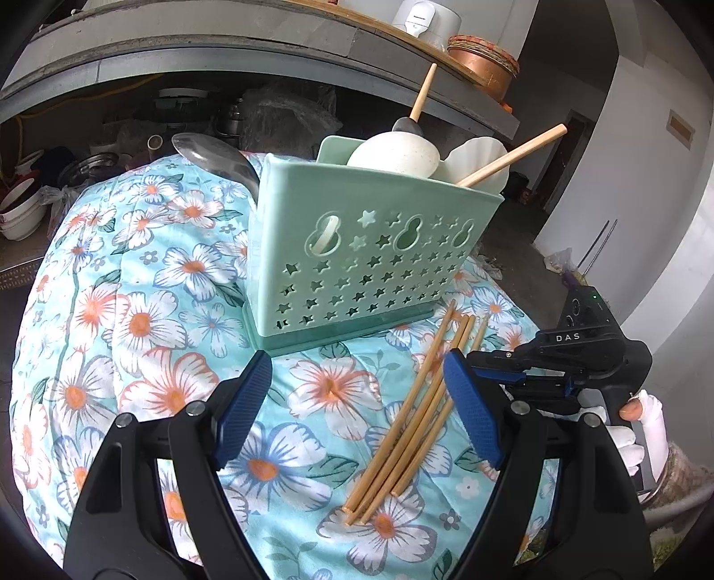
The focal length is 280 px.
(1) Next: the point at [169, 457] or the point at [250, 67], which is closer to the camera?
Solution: the point at [169, 457]
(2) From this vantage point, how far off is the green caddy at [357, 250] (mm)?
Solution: 159 mm
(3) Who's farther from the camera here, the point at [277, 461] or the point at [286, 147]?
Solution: the point at [286, 147]
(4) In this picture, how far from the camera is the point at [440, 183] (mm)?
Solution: 147 mm
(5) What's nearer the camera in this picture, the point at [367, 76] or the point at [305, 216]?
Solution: the point at [305, 216]
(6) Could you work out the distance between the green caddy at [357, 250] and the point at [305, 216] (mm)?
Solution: 44 mm
